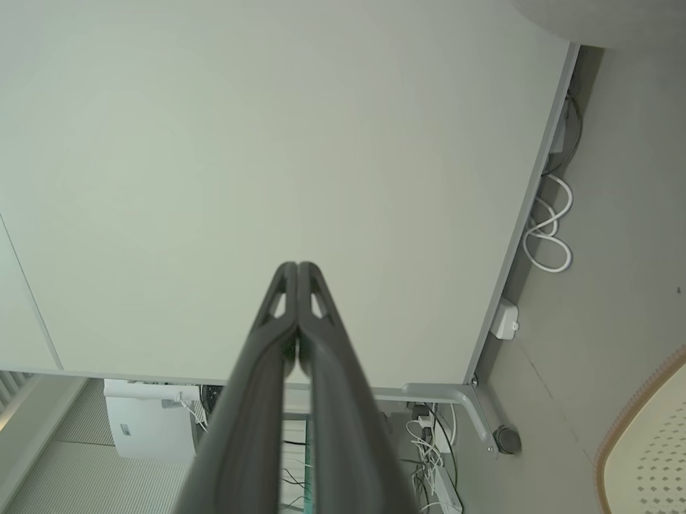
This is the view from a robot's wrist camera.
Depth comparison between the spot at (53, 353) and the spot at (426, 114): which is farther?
the spot at (53, 353)

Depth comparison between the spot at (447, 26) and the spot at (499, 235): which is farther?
the spot at (499, 235)

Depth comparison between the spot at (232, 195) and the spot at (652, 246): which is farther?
the spot at (232, 195)

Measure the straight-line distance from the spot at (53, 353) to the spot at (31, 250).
34.1 centimeters

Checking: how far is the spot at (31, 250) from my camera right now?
71.6 centimeters

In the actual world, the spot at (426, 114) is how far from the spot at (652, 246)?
41.3 centimeters

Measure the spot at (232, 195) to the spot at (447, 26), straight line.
49.3 centimeters

